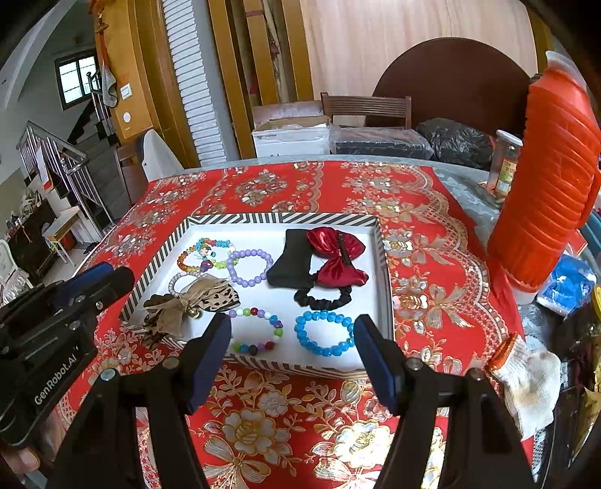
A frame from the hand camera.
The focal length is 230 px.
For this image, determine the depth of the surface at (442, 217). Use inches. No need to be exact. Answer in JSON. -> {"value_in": 14}
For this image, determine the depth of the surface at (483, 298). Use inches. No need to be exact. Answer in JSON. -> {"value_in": 9}
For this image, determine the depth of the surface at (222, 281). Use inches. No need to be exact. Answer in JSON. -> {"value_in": 11}
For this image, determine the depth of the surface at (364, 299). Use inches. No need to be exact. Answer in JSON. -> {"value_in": 10}
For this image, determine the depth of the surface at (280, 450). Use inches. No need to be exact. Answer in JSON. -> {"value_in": 6}
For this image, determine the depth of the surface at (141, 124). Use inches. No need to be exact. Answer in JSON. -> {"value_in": 37}
